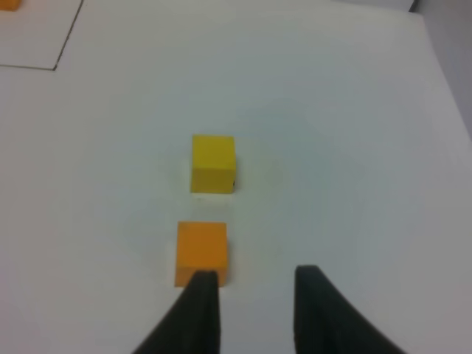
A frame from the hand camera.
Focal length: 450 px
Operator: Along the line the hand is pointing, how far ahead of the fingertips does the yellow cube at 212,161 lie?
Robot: 281 millimetres
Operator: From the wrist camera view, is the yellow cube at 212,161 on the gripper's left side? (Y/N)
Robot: Y
